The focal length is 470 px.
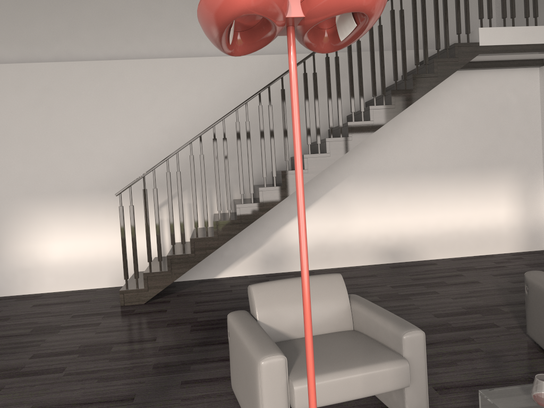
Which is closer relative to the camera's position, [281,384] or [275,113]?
[281,384]

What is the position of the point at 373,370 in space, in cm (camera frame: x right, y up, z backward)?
(51, -94, -239)

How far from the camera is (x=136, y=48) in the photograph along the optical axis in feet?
23.6

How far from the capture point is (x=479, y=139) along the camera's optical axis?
6808 millimetres

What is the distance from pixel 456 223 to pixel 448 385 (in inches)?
164

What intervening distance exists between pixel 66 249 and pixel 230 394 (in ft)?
13.2

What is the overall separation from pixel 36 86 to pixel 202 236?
299 centimetres

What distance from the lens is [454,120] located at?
22.2ft

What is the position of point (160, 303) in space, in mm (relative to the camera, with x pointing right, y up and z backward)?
(-1272, -1334, -5356)

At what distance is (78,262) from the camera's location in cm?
623

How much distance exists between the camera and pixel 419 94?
5.66 meters

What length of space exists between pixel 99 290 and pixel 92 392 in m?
3.12

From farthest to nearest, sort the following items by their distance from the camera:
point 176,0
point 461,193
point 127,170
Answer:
point 176,0 → point 461,193 → point 127,170

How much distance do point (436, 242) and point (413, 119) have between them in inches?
71.0

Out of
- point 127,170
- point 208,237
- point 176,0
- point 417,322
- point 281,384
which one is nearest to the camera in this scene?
point 281,384

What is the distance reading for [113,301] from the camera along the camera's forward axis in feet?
18.2

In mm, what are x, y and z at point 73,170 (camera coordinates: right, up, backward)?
(-2605, 204, -6181)

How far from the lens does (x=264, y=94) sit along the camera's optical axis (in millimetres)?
6438

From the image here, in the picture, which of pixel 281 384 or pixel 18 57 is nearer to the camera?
pixel 281 384

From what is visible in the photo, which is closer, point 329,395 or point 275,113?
point 329,395

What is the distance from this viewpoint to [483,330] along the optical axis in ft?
12.8

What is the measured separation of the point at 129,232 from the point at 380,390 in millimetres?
4621

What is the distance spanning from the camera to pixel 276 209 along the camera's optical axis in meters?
6.50
